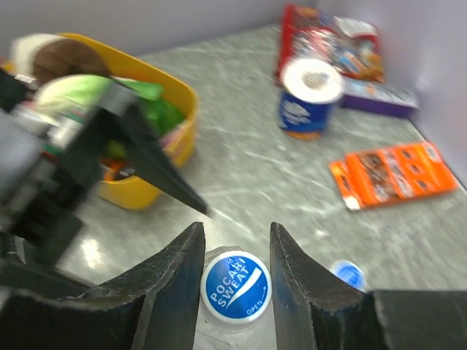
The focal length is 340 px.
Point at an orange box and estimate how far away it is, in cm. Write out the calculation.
Position in the image: (396, 174)
Edges: (338, 184), (445, 164)
Size in pixels = sqrt((445 - 338)^2 + (184 - 164)^2) = 109 px
Physical size ≈ 20.2 cm
Depth = focal length * physical size / size in pixels = 340 * 20.2 / 109 = 63.0 cm
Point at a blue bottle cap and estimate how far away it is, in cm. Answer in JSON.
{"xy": [342, 269], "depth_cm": 31.6}
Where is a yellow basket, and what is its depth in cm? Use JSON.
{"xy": [131, 193], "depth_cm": 49.0}
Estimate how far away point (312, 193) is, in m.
0.593
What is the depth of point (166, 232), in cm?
54.2
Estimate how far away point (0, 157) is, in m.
0.129
